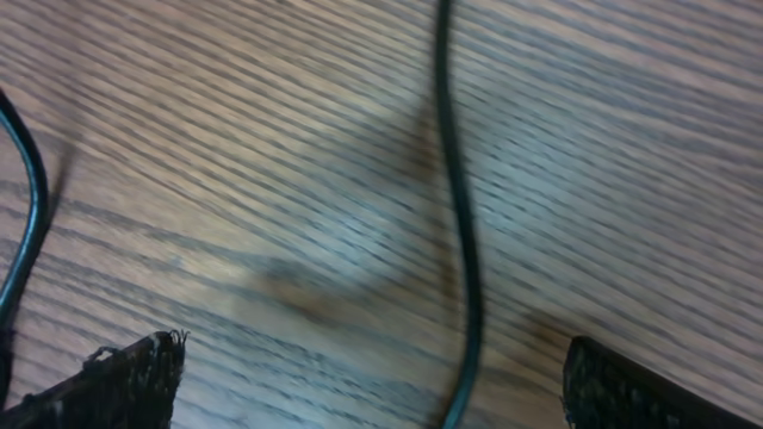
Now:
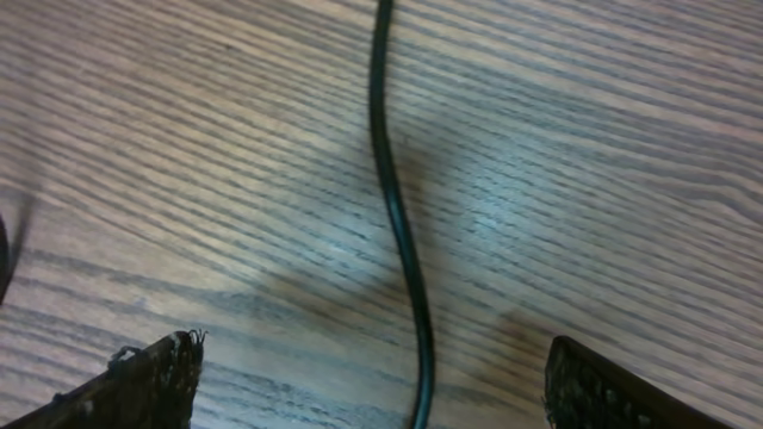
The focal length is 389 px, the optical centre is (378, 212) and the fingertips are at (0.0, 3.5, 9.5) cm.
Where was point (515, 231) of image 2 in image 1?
[570, 213]
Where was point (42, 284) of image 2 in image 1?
[79, 235]
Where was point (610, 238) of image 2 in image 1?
[674, 227]
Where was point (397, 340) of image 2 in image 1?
[437, 317]
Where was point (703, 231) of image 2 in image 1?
out of view
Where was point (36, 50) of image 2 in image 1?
out of view
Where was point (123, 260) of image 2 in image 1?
[161, 216]
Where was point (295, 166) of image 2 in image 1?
[343, 130]
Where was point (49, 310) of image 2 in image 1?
[85, 262]
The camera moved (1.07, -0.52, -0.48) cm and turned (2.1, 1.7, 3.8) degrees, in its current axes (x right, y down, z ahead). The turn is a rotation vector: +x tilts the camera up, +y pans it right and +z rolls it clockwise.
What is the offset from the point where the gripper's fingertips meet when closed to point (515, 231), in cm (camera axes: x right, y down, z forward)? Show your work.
In image 1: (570, 213)
Lens distortion: small
Corrected for the turn = (570, 213) rotated by (-2.1, -1.7, -3.8) degrees = (556, 215)
Disparity in x = 556 − 515 = 41 px
Pixels from centre = 556 − 378 = 178 px
Depth = (focal length × move right − pixels from centre × move ahead) / disparity = (389 × 1.07 − 178 × (-0.48)) / 41 = (416.23 − (-85.44)) / 41 = 501.67 / 41 = 12.2 cm
Right of the camera = (x − centre x) × depth / focal length = (515 − 378) × 12.2 / 389 = 4.3 cm
Down from the camera = (y − centre y) × depth / focal length = (231 − 212) × 12.2 / 389 = 0.6 cm
Offset = (right, down, depth) − fingertips = (4.3, 0.6, 12.2) − (0.0, 3.5, 9.5) = (4.3, -2.9, 2.7) cm
Between the fingers? no
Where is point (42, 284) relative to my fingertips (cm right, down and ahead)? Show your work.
In image 1: (79, 235)
Lens distortion: small
Corrected for the turn = (79, 235) rotated by (-2.1, -1.7, -3.8) degrees = (62, 271)
Disparity in x = 62 − 42 = 20 px
Pixels from centre = 62 − 378 = -316 px
Depth = (focal length × move right − pixels from centre × move ahead) / disparity = (389 × 1.07 − (-316) × (-0.48)) / 20 = (416.23 − 151.68) / 20 = 264.55 / 20 = 13.2 cm
Right of the camera ≈ -11.6 cm
Down from the camera ≈ 2.5 cm
Offset = (right, down, depth) − fingertips = (-11.6, 2.5, 13.2) − (0.0, 3.5, 9.5) = (-11.6, -1.0, 3.7) cm
Between the fingers? no
